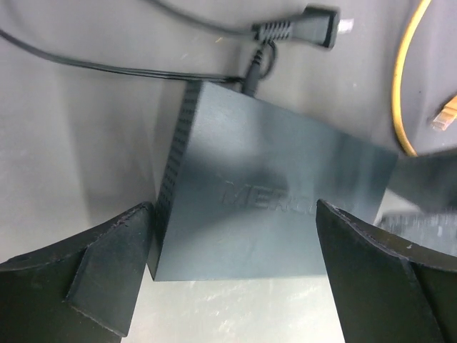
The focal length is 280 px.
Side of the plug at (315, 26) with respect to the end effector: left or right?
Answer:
Confirmed: right.
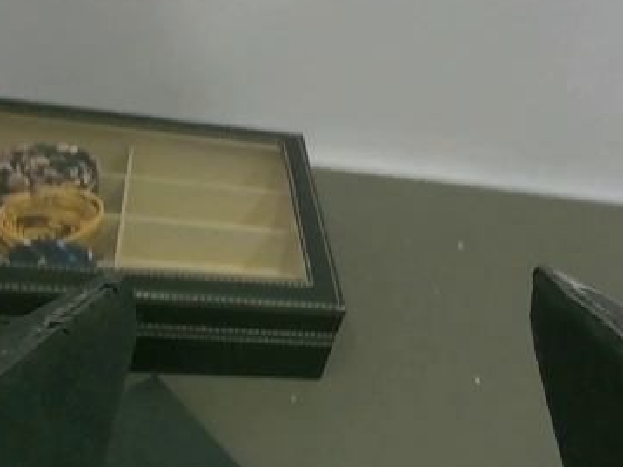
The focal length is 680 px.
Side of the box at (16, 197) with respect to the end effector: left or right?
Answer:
Confirmed: left.
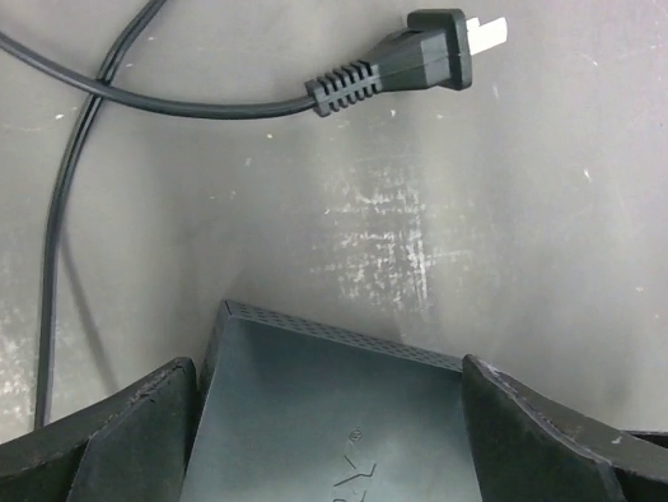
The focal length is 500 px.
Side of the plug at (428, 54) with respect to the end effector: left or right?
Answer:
Confirmed: right.
